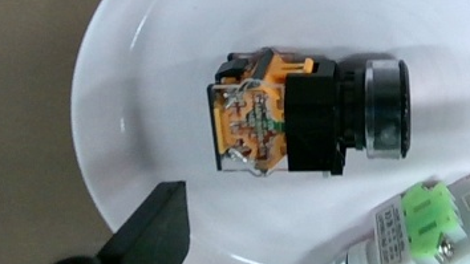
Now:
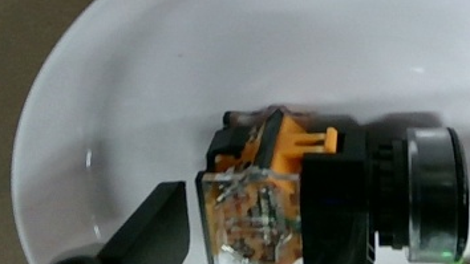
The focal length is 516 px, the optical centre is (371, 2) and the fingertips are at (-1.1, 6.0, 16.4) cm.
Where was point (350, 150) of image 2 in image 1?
[322, 71]
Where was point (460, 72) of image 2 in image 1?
[408, 19]
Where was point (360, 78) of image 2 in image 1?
[332, 24]
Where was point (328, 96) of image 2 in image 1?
[308, 39]
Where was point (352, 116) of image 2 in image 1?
[326, 55]
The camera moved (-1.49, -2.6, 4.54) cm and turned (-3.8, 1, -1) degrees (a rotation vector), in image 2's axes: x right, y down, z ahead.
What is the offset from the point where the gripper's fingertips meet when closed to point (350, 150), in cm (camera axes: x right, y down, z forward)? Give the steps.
Match in image 1: (322, 71)
Lens distortion: small
With the camera's turn undone = (322, 71) rotated by (3.8, -1, 1) degrees = (312, 36)
Parallax in y = 36 - 150 = -114 px
Pixels from centre = 36 - 2 = 34 px
Depth = (focal length * move down - pixels from centre * move ahead) / parallax = (516 * (-2.6) - 34 * 4.54) / (-114) = (-1341.6 - 154.36) / (-114) = -1495.96 / (-114) = 13.1 cm
Right of the camera = (x - centre x) * depth / focal length = (350 - 371) * 13.1 / 516 = -0.5 cm
Down from the camera = (y - centre y) * depth / focal length = (150 - 2) * 13.1 / 516 = 3.8 cm
Offset = (right, down, depth) - fingertips = (-0.5, 3.8, 13.1) - (-1.1, 6.0, 16.4) = (0.6, -2.2, -3.3) cm
Between the fingers? no
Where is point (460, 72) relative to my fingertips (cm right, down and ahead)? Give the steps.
Match in image 1: (408, 19)
Lens distortion: small
With the camera's turn undone = (408, 19) rotated by (3.8, -1, 1) degrees = (399, -15)
Parallax in y = -15 - 72 = -87 px
Pixels from centre = -15 - 2 = -17 px
Depth = (focal length * move down - pixels from centre * move ahead) / parallax = (516 * (-2.6) - (-17) * 4.54) / (-87) = (-1341.6 - (-77.18)) / (-87) = -1264.42 / (-87) = 14.5 cm
Right of the camera = (x - centre x) * depth / focal length = (460 - 371) * 14.5 / 516 = 2.5 cm
Down from the camera = (y - centre y) * depth / focal length = (72 - 2) * 14.5 / 516 = 2.0 cm
Offset = (right, down, depth) - fingertips = (2.5, 2.0, 14.5) - (-1.1, 6.0, 16.4) = (3.6, -4.0, -1.9) cm
Between the fingers? no
